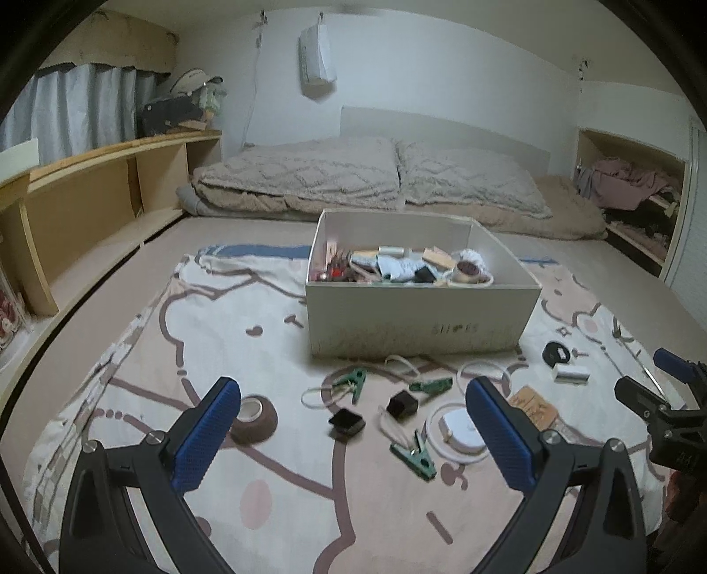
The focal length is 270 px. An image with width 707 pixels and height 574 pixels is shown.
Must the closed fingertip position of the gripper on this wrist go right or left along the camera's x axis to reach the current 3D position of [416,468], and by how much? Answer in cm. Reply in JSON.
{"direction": "right", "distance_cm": 6.0}

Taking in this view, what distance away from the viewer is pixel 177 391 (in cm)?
25.4

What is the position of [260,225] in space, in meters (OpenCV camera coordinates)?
(-0.271, -0.233, 0.765)

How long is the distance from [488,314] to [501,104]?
1.300m

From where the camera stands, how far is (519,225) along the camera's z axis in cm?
85.5

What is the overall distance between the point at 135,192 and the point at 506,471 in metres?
1.228

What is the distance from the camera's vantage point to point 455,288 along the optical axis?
0.932 ft

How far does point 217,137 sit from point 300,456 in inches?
50.49

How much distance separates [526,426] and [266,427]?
22.2cm

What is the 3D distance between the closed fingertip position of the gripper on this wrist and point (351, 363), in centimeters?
20.9

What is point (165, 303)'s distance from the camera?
0.348 metres

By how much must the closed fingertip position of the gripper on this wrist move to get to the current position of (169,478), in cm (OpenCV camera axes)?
(-4.8, 1.2, -8.2)

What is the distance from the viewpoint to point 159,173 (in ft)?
2.444

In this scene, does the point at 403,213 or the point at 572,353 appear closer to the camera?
the point at 572,353

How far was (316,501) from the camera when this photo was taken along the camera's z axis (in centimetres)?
18.2

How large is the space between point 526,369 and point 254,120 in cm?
130.9

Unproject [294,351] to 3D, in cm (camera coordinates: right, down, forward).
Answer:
(-7.4, 6.4, 34.6)

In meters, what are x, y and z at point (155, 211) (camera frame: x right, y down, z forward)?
(-0.761, -0.356, 0.812)

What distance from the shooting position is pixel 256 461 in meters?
0.208

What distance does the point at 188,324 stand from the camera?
0.348 m

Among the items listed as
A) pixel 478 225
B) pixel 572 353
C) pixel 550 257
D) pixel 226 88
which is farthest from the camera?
pixel 226 88

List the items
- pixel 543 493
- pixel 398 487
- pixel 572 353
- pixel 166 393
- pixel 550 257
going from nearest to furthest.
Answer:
pixel 543 493, pixel 398 487, pixel 166 393, pixel 572 353, pixel 550 257

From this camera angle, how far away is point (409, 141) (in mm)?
1020

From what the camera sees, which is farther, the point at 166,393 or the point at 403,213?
the point at 403,213

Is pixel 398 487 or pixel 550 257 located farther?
pixel 550 257

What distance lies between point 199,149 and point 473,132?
1297mm

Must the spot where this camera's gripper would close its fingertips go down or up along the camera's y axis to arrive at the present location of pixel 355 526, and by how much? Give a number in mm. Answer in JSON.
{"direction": "down", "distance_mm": 146}
